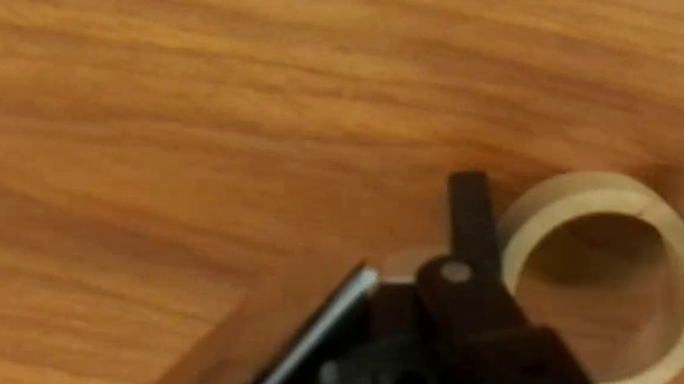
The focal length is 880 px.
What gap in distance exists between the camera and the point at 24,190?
0.193m

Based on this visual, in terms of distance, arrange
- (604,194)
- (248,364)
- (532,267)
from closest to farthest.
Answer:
(248,364) < (604,194) < (532,267)

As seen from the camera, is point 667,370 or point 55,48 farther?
point 55,48

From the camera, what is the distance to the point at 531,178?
178mm

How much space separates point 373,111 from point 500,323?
7.7cm

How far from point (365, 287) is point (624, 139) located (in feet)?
0.254

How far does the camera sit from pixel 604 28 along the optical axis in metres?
0.168

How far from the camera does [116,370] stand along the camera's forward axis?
0.663 ft

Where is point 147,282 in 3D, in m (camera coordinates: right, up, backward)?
(-0.041, -0.019, -0.195)

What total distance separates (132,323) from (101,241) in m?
0.019

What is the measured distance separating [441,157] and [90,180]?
0.073 metres

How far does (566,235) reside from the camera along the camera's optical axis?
0.181 metres

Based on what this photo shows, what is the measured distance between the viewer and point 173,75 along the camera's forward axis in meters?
0.183

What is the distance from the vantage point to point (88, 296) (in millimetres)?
198

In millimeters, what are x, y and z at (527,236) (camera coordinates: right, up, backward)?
(35, -8, -163)

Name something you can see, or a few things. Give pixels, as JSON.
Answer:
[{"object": "ring", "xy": [607, 201]}]

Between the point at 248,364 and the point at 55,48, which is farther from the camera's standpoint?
the point at 55,48

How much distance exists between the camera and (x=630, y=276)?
0.596ft
